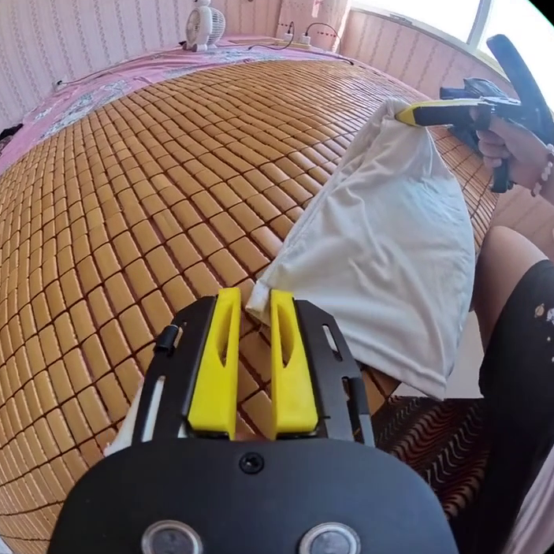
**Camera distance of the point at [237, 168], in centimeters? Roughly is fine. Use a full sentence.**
The photo places the point at [237, 168] at a depth of 26 cm.

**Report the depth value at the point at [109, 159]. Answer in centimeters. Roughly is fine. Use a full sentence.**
The point at [109, 159] appears at a camera distance of 26 cm.

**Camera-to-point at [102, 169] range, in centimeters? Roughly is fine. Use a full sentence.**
The scene depth at the point at [102, 169] is 25 cm.

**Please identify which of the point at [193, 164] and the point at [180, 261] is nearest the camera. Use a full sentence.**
Of the point at [193, 164] and the point at [180, 261], the camera is closer to the point at [180, 261].

